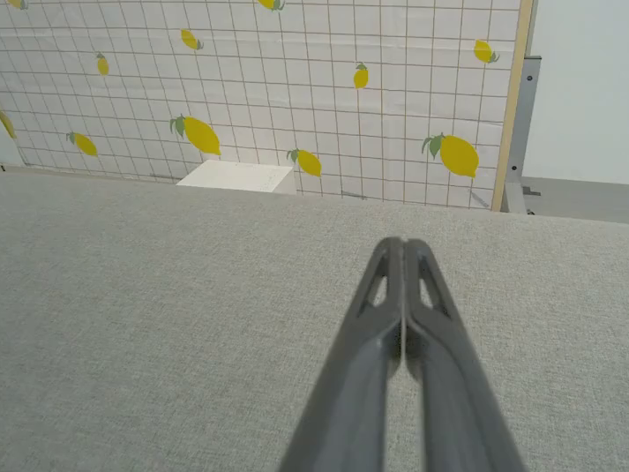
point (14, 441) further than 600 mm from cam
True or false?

False

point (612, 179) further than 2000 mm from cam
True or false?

False

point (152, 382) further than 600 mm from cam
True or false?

False

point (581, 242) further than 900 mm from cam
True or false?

False

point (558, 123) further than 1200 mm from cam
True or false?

False

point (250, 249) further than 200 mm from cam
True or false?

True

